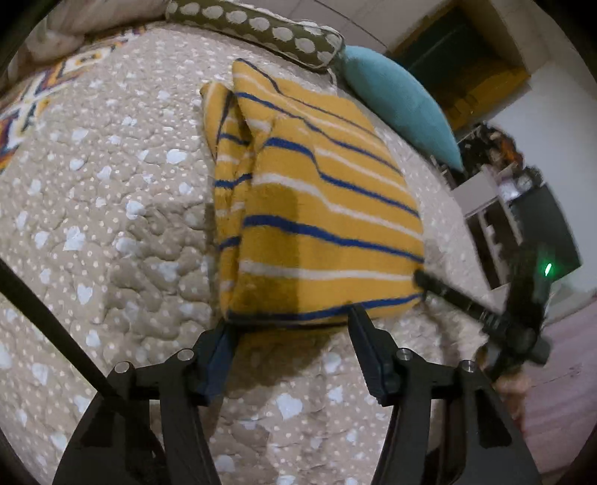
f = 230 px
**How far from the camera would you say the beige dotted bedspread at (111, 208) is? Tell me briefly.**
Depth: 110 mm.

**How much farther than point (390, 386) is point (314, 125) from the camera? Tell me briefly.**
92 mm more distance.

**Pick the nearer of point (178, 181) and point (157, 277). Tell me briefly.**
Point (157, 277) is nearer.

